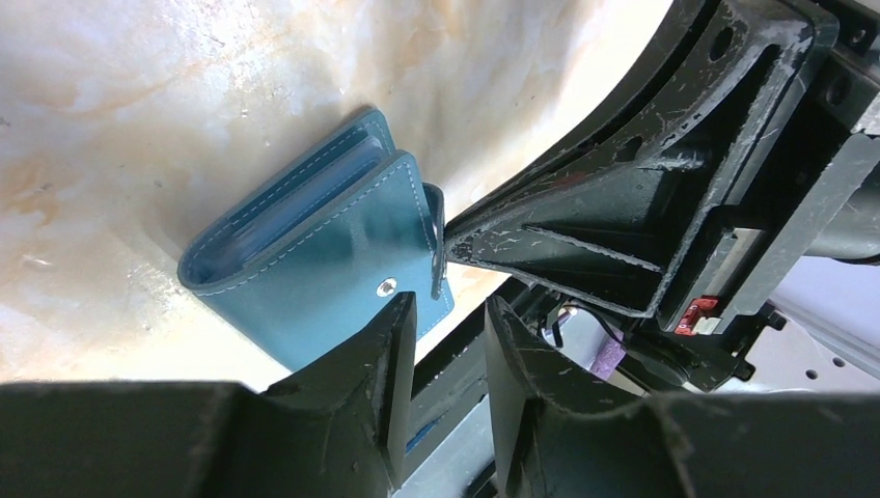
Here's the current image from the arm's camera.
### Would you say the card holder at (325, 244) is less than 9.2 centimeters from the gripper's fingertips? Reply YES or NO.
YES.

